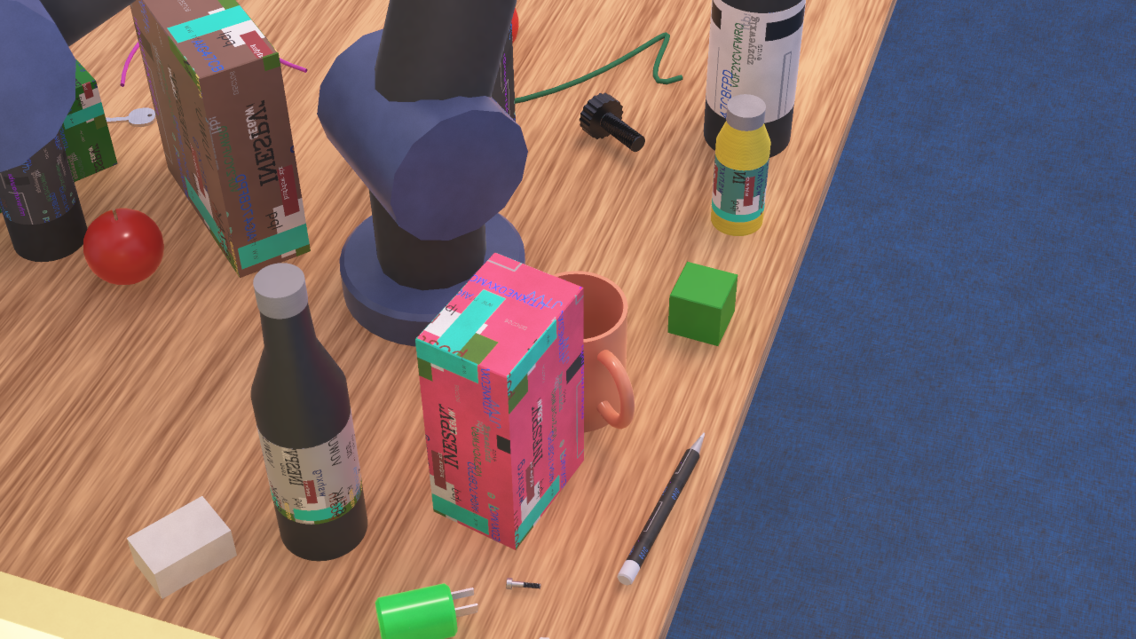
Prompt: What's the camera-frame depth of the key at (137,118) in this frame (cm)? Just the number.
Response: 143.0

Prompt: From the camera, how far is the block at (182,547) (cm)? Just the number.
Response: 106.2

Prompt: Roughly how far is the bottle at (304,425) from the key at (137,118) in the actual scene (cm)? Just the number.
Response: 54.7

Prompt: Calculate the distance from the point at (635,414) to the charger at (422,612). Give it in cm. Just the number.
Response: 24.3

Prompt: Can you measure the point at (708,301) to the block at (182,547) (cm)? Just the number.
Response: 41.9

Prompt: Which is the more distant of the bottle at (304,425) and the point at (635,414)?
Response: point at (635,414)

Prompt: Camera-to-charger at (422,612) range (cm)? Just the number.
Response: 101.7

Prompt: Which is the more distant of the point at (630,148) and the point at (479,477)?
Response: point at (630,148)

